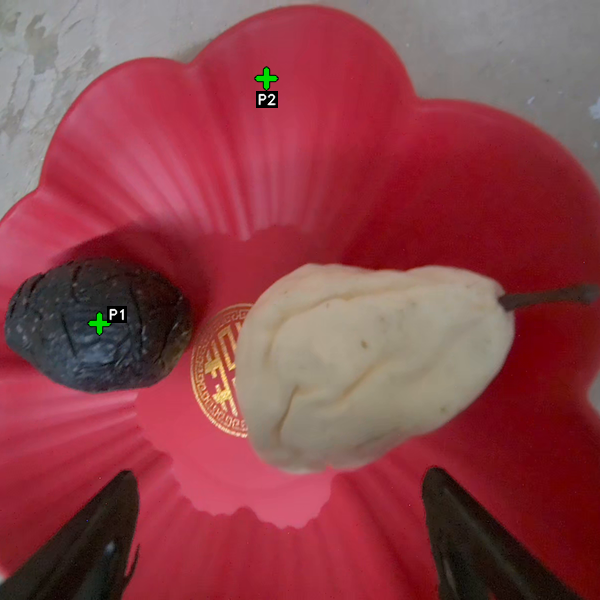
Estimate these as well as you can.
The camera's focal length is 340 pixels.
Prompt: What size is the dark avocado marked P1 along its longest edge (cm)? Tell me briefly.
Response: Estimated 7.8 centimetres.

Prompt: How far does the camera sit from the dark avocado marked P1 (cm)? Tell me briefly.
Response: About 13.7 centimetres.

